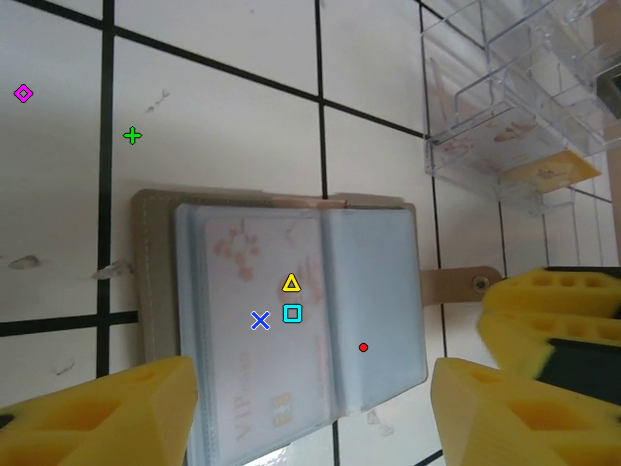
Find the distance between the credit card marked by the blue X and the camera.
14.9 cm from the camera.
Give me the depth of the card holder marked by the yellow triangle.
Roughly 16.0 cm.
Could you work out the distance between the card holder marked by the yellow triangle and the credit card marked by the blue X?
Approximately 2.1 cm.
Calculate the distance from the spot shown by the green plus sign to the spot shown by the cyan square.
Best guess: 9.1 cm.
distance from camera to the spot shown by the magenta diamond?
That's 11.5 cm.
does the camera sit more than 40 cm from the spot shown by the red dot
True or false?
false
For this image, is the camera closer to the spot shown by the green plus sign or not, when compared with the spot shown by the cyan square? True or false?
true
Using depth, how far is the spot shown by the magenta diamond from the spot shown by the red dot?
Around 16.4 cm, point to point.
